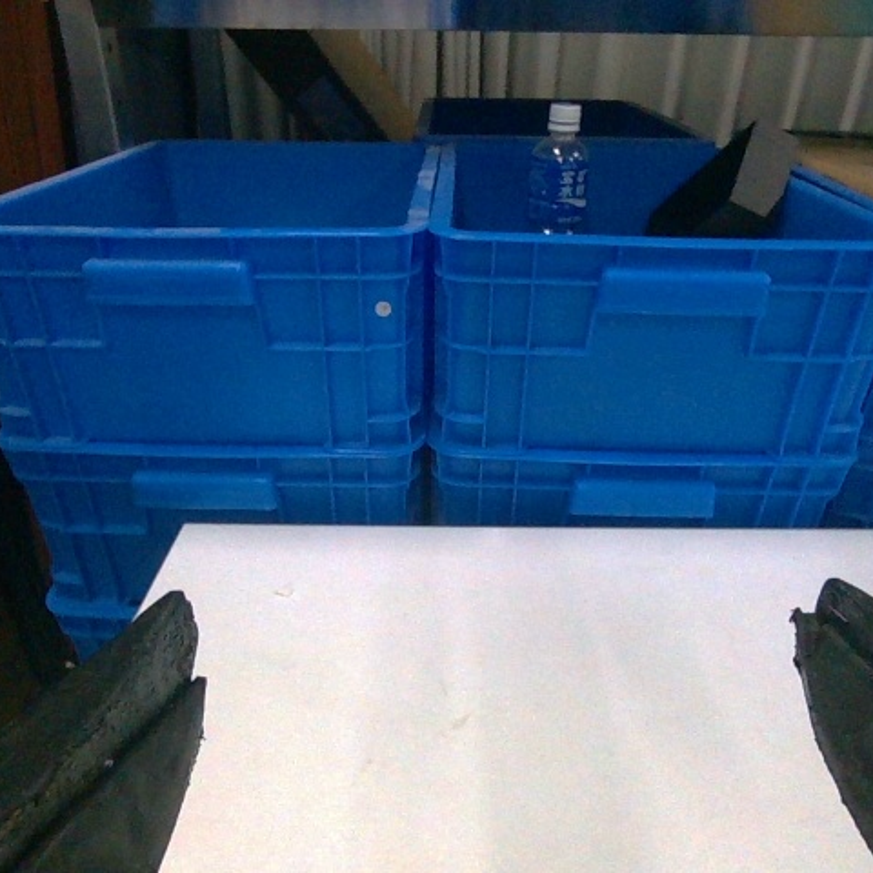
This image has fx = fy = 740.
How big is the sideways gap from the hand to the blue crate at column 166, row 291, and which way (cm)? Leave out the unit. Positive means left.
17.6
With 20 cm more along my pointing direction, would I still be short of the blue crate at column 166, row 291?
Yes.
